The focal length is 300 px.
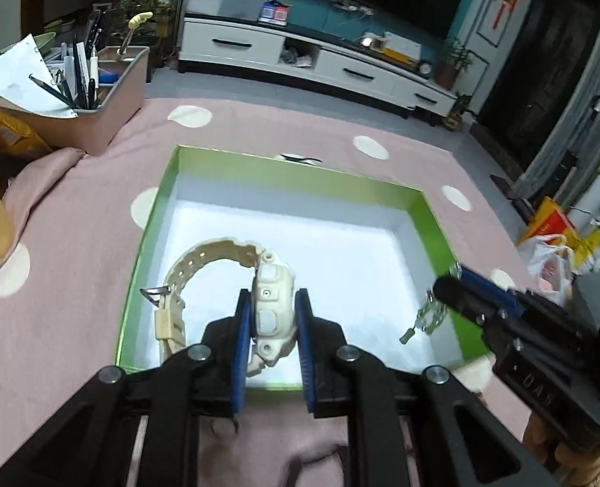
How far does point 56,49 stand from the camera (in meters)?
0.27

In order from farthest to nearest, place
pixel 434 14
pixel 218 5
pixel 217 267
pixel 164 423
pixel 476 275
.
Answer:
1. pixel 434 14
2. pixel 218 5
3. pixel 217 267
4. pixel 476 275
5. pixel 164 423

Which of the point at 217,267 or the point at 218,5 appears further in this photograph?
the point at 218,5

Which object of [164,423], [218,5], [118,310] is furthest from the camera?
[218,5]

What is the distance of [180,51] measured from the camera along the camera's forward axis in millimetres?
1335

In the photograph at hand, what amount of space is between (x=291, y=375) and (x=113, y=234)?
0.681ft

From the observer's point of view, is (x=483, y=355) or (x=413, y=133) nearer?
(x=483, y=355)

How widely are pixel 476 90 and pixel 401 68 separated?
109.8 cm

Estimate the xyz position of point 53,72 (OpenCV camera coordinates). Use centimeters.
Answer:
(-31.8, -21.9, 23.1)

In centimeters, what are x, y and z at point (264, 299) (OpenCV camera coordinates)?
(-1.3, 2.2, 11.2)

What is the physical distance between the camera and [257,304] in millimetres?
110

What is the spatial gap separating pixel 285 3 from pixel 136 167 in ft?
6.05

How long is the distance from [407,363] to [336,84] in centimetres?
185.5

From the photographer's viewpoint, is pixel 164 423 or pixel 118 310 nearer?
pixel 164 423

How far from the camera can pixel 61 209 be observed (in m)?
0.23

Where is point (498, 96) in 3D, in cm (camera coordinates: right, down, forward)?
(199.9, -137.2, 213.5)

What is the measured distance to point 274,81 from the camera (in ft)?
5.42

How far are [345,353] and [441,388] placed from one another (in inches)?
1.19

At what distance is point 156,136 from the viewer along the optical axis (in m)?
0.35

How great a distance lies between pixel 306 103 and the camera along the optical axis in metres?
1.63

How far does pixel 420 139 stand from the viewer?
1.84 m

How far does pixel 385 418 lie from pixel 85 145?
1.301 feet

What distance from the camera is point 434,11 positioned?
1.49 m
